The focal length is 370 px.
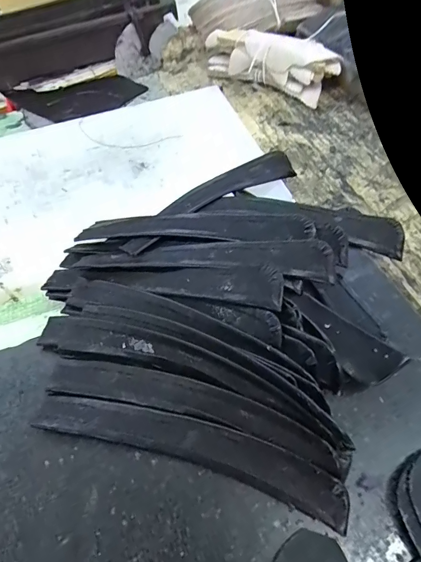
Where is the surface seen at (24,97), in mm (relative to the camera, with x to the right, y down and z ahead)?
(-245, -241, 485)

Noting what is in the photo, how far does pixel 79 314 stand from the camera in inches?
8.99

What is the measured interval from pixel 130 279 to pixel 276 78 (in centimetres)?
32.0

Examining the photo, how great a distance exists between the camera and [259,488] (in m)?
0.176

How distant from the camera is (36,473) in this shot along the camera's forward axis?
0.618 feet

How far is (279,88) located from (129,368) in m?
0.365

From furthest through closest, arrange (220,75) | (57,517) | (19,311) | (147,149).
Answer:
1. (220,75)
2. (147,149)
3. (19,311)
4. (57,517)

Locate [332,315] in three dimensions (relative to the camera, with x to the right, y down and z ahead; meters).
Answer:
(0.070, 0.019, 0.209)

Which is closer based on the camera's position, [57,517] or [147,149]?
[57,517]

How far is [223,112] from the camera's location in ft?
1.262

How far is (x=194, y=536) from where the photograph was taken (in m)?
0.168

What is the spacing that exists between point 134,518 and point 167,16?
0.552 metres

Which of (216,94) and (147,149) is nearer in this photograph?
(147,149)

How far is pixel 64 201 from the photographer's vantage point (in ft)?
1.037

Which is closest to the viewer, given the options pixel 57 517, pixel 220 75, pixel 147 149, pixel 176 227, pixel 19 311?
pixel 57 517

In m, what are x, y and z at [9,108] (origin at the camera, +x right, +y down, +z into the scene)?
(-0.251, -0.215, 0.459)

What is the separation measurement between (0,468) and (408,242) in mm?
314

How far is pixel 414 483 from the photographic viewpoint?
0.540 feet

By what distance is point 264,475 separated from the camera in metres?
0.175

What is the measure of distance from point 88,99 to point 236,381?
1.370ft

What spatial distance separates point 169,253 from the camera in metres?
0.240

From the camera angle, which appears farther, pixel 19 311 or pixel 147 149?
pixel 147 149

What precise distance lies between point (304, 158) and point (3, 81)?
41.8 centimetres
